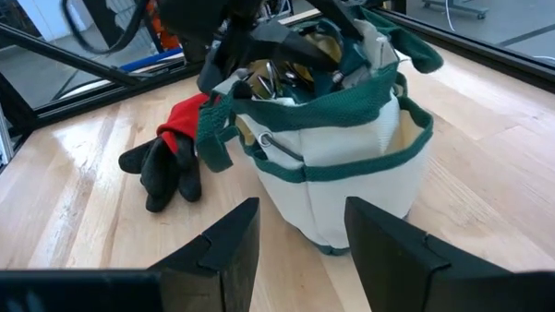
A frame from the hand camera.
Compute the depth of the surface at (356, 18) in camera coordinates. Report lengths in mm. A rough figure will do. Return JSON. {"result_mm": 236}
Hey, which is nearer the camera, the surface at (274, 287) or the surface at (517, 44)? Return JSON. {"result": "surface at (274, 287)"}
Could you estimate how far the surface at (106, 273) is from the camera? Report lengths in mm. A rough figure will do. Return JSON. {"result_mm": 35}
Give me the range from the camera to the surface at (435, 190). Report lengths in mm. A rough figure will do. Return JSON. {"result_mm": 262}
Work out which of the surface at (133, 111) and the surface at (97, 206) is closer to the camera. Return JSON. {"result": "surface at (97, 206)"}
